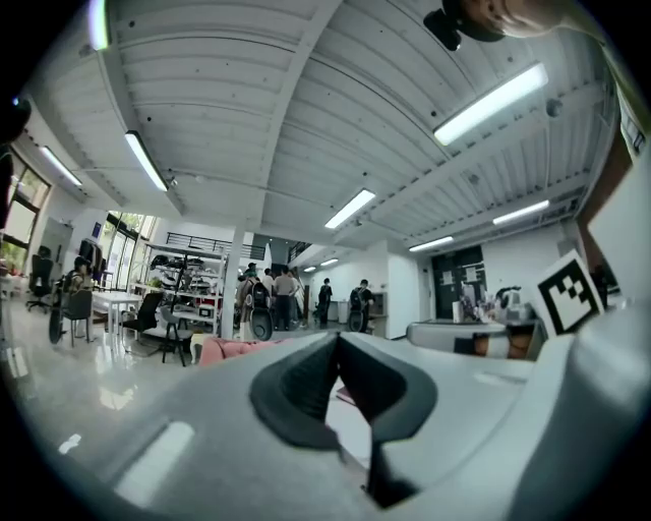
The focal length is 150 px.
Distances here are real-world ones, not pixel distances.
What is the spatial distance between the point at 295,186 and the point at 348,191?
2.754ft

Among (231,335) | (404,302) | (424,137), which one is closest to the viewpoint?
(424,137)

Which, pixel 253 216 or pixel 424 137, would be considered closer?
pixel 424 137

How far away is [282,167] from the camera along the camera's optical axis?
1833 millimetres

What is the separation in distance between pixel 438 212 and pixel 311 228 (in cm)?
284.2

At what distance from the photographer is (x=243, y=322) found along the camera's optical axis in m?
1.80

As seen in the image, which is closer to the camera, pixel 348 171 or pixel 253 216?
pixel 348 171

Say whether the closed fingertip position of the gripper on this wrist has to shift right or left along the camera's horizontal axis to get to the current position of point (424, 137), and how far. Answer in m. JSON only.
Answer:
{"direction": "right", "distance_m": 1.012}

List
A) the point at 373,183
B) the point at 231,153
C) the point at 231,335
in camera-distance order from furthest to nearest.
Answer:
the point at 231,335 → the point at 373,183 → the point at 231,153

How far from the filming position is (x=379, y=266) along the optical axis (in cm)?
385.1

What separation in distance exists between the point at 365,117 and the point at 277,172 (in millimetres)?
1334

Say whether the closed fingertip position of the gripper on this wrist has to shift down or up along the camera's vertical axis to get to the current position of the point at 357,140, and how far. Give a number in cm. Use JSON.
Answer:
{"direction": "up", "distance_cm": 134.1}

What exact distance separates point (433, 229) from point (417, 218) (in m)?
0.85

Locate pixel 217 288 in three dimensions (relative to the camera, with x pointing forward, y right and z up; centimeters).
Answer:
(231.9, -201.2, -54.3)

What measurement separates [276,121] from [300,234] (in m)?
2.72

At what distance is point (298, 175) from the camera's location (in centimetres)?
199.5

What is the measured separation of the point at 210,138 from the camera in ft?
4.05

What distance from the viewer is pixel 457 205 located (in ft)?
7.70

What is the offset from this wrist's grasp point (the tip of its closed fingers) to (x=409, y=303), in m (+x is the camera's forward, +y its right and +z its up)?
(3.668, 2.088, -1.185)

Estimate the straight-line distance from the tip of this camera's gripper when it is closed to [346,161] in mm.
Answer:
2079

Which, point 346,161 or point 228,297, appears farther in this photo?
point 228,297

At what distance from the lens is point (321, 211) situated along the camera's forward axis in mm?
2917

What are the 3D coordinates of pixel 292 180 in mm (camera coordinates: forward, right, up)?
(2094, -574, 1143)

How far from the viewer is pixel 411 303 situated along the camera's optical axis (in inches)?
150.23

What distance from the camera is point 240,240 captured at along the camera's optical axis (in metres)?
3.03

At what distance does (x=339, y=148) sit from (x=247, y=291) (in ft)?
7.18

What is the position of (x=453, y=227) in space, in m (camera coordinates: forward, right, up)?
(3.004, 2.842, 0.710)
